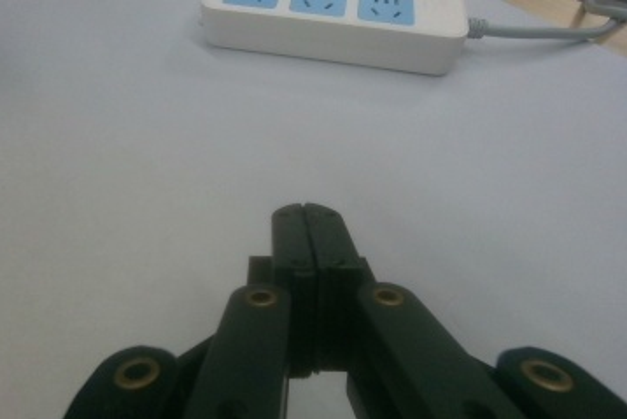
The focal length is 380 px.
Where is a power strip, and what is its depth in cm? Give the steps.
Position in the image: (337, 30)
Edge pixels: (205, 37), (464, 37)
Span in the image = 464 - 205 = 259 px
Actual span ≈ 16.2 cm
Depth = focal length * actual span / span in the image = 380 * 16.2 / 259 = 23.8 cm
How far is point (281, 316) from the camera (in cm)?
6.7
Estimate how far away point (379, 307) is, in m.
0.069
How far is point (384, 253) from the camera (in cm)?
18.2
